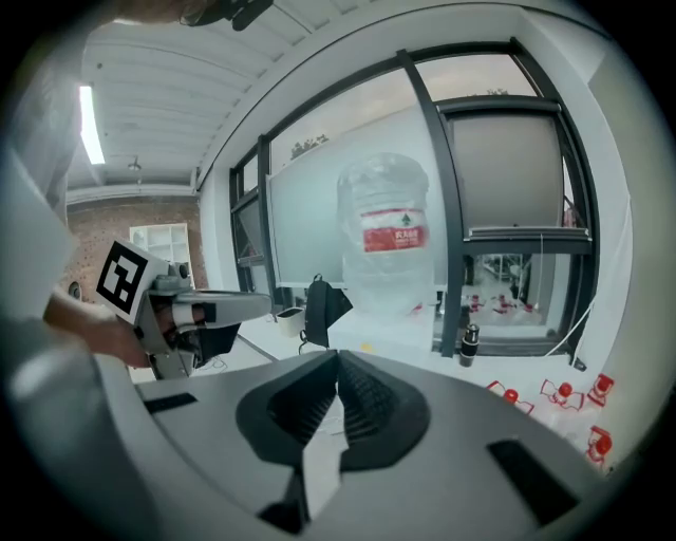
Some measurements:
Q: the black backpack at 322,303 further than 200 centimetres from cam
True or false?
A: false
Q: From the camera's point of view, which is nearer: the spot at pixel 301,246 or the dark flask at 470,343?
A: the dark flask at 470,343
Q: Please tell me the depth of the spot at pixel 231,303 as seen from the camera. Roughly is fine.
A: 14 centimetres
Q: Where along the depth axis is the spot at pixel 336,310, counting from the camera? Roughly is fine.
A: 111 centimetres
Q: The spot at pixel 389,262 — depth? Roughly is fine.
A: 37 centimetres
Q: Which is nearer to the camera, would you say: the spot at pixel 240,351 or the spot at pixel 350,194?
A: the spot at pixel 350,194
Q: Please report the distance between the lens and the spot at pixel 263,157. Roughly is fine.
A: 148 centimetres
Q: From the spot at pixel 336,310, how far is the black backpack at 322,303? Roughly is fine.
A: 11 centimetres
